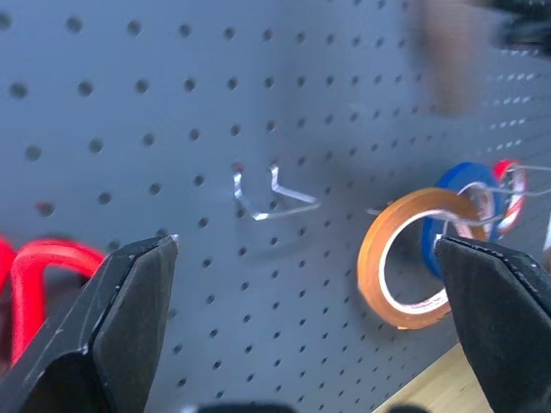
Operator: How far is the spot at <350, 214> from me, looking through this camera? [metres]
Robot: 0.284 m
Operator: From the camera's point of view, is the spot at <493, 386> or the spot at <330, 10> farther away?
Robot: The spot at <330, 10>
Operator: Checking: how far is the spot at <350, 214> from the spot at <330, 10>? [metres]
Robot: 0.137 m
